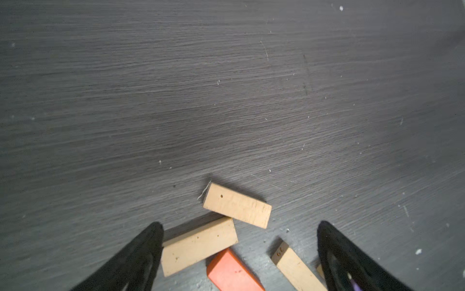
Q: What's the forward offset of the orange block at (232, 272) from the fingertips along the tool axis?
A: 0.03 m
